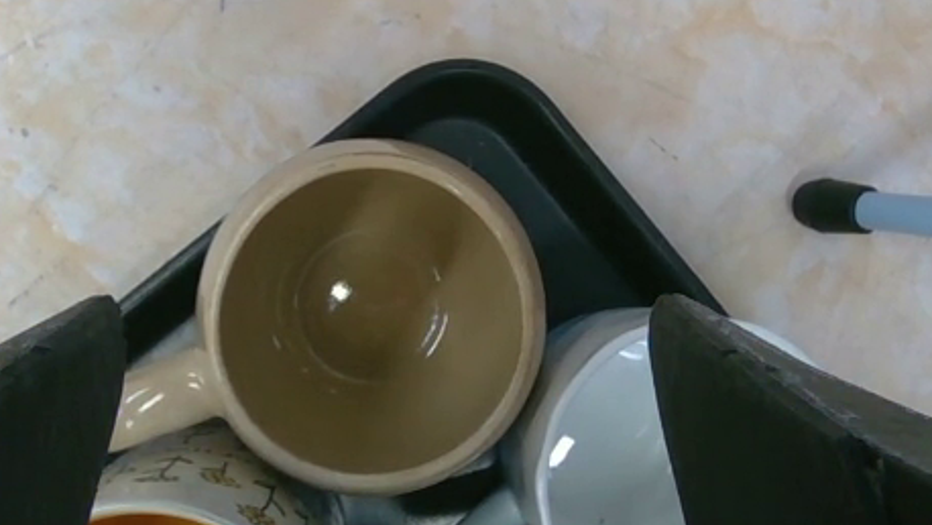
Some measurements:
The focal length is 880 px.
Operator: From the camera's view, if the gripper moved a little rightward, would the space between it and the white mug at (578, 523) get larger or smaller?
Robot: smaller
Operator: Which direction should a lid resting on the beige cup be shifted in the image to cover the white mug instead, right or left?
Robot: right
